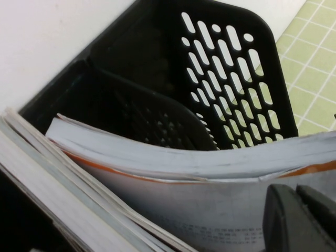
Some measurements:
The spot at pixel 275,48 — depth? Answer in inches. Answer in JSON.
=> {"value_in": 8.6}
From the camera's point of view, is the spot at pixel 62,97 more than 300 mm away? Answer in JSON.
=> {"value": false}
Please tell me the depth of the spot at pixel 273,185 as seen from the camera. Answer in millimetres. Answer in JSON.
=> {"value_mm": 113}
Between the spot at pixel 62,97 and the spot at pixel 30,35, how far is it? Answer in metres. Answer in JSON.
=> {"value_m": 0.048}
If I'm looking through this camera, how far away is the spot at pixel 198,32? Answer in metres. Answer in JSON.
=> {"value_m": 0.250}
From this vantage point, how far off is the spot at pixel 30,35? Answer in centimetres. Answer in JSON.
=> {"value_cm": 17.5}
